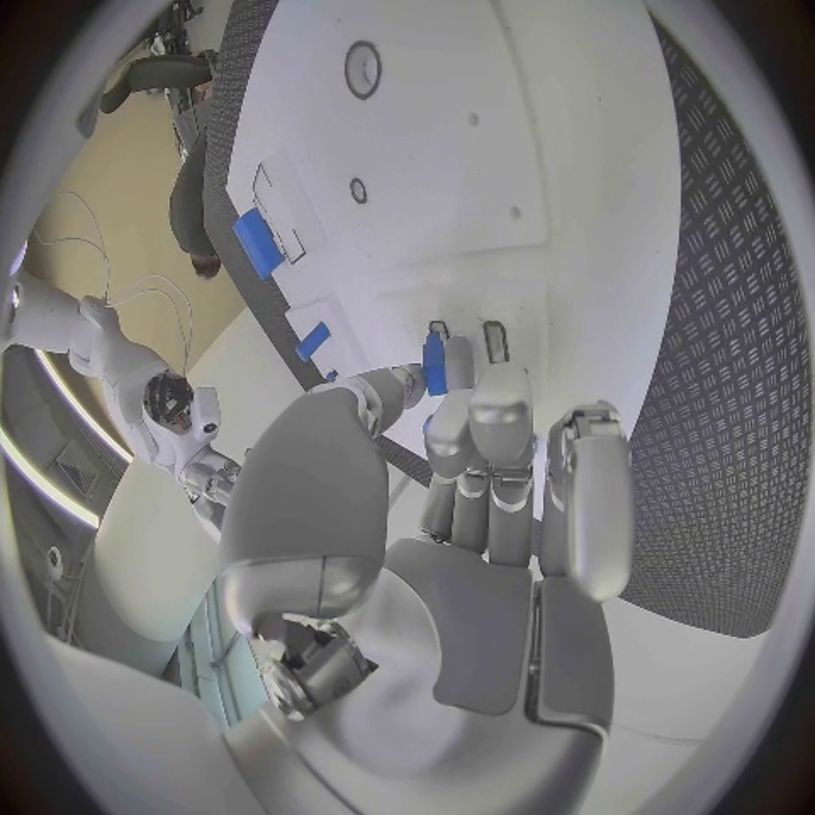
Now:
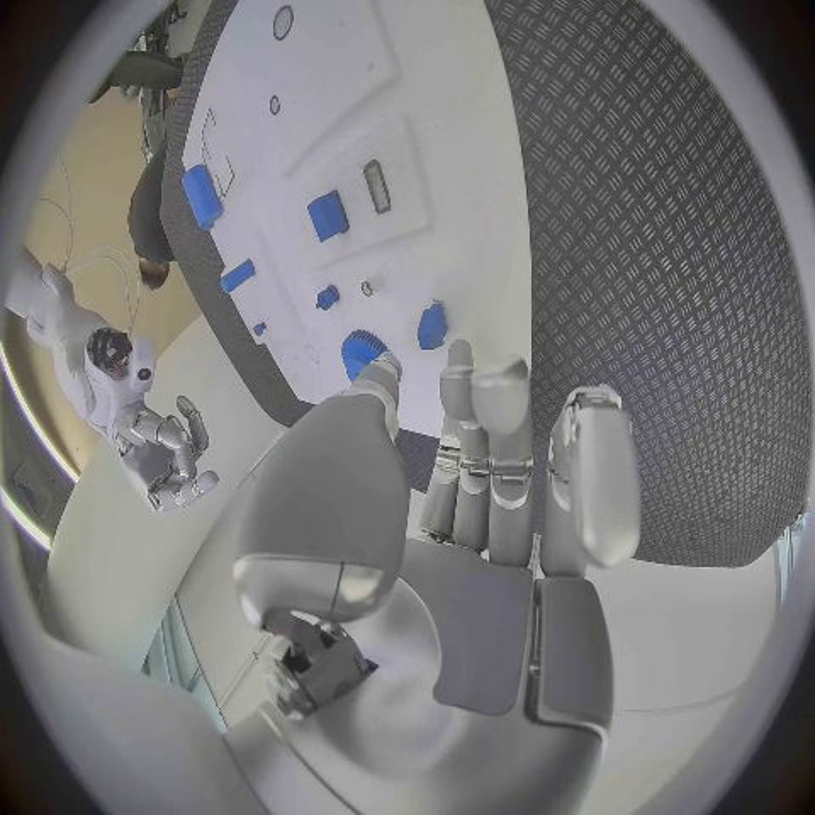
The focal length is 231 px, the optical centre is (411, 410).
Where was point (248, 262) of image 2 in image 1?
[322, 325]
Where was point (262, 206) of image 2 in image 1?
[337, 278]
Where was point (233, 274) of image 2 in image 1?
[307, 341]
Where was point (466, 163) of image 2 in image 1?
[597, 360]
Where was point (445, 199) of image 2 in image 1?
[567, 377]
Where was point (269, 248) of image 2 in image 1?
[345, 317]
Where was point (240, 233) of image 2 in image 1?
[307, 287]
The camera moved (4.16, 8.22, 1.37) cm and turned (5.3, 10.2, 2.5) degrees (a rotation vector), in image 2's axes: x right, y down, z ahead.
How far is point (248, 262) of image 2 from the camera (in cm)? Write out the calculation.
Same point in image 1: (322, 325)
Lens distortion: too large to triangulate
Depth by eye: about 19.3 cm
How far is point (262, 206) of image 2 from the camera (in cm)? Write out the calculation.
Same point in image 1: (337, 278)
Lens distortion: too large to triangulate
Depth by eye: about 15.7 cm
